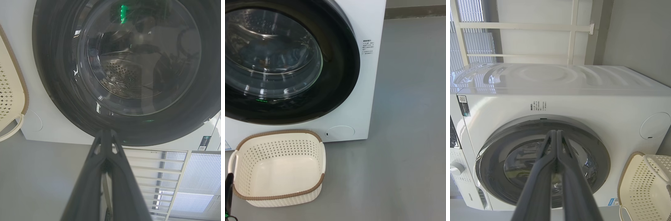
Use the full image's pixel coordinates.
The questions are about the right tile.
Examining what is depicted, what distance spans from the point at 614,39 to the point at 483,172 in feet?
3.144

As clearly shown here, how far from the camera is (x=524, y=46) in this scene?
1066 mm

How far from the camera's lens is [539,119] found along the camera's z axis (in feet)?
1.336

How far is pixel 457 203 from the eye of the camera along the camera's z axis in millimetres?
1720

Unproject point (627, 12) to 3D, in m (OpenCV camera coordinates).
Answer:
(0.350, -0.511, 0.777)

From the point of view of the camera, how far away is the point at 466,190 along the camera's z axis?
56.4 centimetres

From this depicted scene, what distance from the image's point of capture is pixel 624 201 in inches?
23.17

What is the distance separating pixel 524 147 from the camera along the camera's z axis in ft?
1.601

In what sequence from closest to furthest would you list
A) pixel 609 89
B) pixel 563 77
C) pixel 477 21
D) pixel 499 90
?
pixel 499 90 < pixel 609 89 < pixel 563 77 < pixel 477 21

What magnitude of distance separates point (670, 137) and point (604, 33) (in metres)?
0.763

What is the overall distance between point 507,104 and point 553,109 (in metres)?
0.127

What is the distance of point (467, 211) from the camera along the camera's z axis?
5.407 ft

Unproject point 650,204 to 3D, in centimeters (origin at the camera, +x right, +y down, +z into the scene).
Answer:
(34.1, 35.8, 57.3)

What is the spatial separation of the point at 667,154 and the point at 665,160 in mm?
94

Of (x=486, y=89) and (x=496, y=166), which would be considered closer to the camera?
(x=486, y=89)

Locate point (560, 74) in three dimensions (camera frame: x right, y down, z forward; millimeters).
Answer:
(0, -137, 571)

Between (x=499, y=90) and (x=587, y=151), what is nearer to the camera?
(x=499, y=90)

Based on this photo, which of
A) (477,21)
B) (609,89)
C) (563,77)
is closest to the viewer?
(609,89)

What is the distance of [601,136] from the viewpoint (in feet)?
1.597

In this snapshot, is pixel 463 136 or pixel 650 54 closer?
pixel 463 136

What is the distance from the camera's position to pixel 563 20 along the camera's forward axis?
1030mm

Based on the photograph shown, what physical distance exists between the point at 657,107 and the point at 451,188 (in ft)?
7.188

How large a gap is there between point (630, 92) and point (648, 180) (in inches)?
14.35
